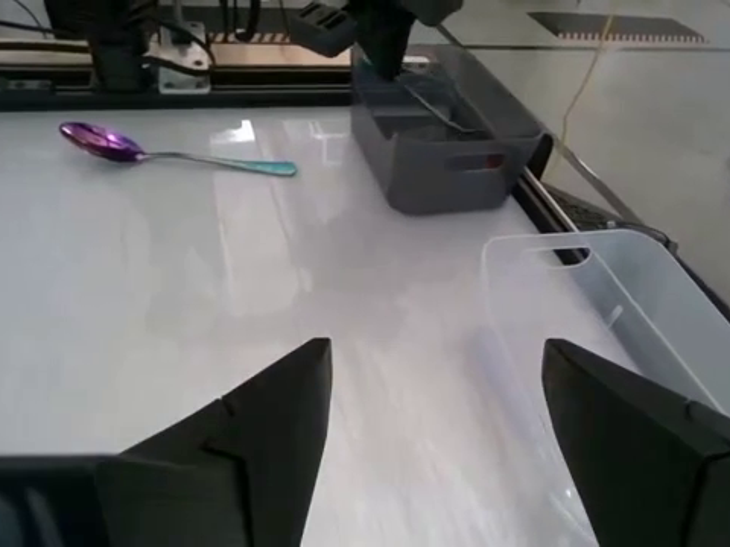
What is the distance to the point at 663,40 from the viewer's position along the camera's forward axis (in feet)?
11.265

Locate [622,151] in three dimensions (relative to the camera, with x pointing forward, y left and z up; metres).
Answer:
(2.346, -1.268, 0.602)

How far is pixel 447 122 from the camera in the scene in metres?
0.594

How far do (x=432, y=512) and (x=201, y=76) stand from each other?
0.506 meters

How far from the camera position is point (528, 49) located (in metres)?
3.126

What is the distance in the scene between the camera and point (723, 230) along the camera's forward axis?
1964mm

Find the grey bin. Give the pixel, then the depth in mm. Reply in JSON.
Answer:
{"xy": [444, 111], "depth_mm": 613}

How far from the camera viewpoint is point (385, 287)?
39.3 centimetres

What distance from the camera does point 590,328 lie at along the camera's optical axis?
38.2 centimetres

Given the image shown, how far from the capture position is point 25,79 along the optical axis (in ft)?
1.715

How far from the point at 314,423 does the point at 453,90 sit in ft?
1.926

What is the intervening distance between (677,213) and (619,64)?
1618 mm

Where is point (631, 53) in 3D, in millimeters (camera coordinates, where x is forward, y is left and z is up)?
(3307, -1856, 1529)

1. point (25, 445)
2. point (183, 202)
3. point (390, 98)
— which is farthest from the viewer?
point (390, 98)

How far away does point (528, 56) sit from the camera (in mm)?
3043

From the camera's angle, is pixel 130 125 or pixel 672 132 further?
pixel 672 132

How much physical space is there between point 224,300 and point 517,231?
0.273 metres

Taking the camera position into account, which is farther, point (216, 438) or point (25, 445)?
point (25, 445)
